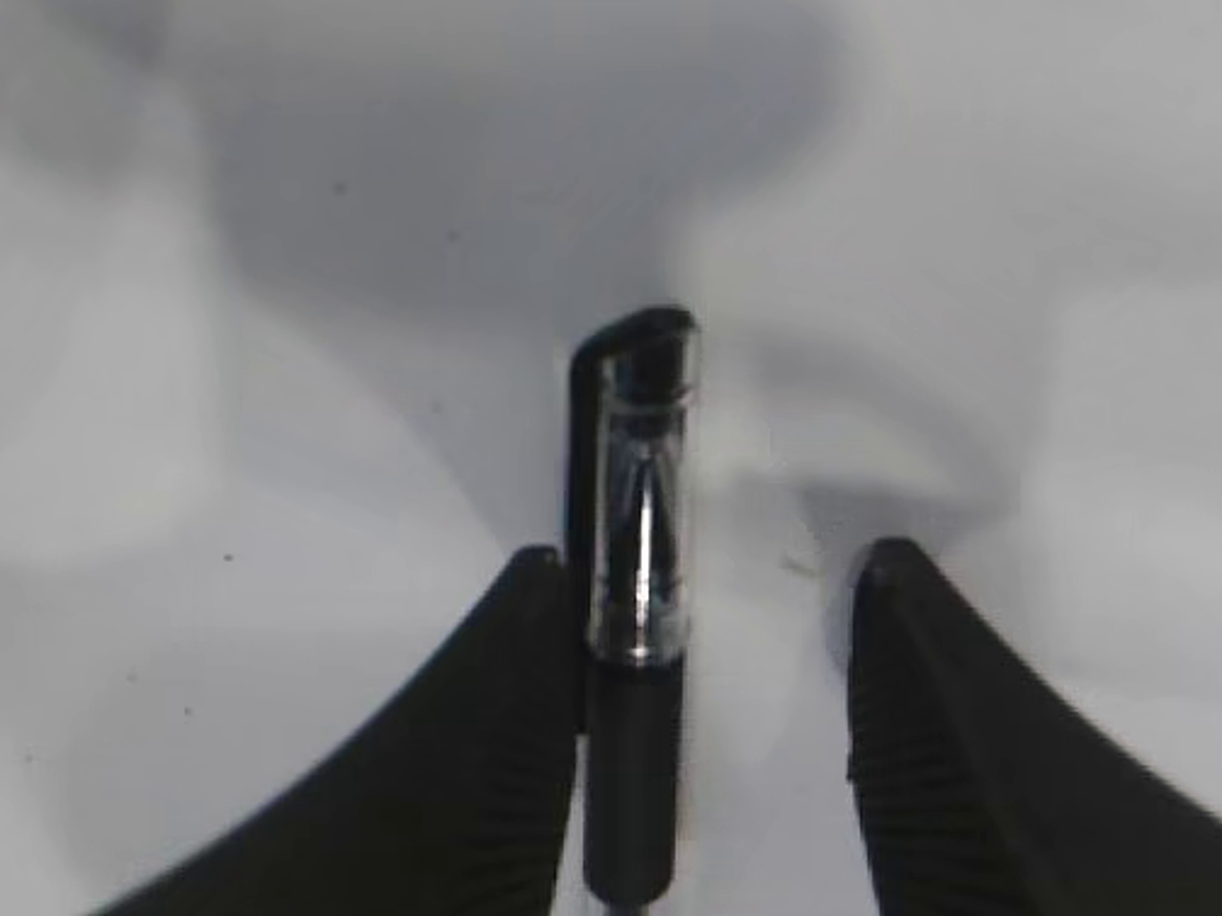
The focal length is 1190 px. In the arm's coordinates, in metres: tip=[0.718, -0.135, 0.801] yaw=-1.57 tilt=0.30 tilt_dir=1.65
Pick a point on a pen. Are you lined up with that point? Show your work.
Pen: at (647, 355)
Going straight down, the gripper lands at: (702, 576)
Offset right in the image: about -0.006 m
Offset up in the image: about 0.025 m
Image right, in the arm's axes = (cos(yaw), sin(yaw)) = (cos(-1.57), sin(-1.57)) = (0.001, -1.000)
Image up, in the arm's axes = (-sin(yaw), cos(yaw)) = (1.000, 0.001)
Move = offset right * image right + offset up * image up = -0.006 * (0.001, -1.000) + 0.025 * (1.000, 0.001) = (0.025, 0.006) m
Goal = tip + move = (0.718, -0.135) + (0.025, 0.006) = (0.743, -0.129) m
Distance to move = sqrt(0.025^2 + 0.006^2) = 0.026 m
Lined up (within 0.02 m)? 0.026 >= 0.02, so no
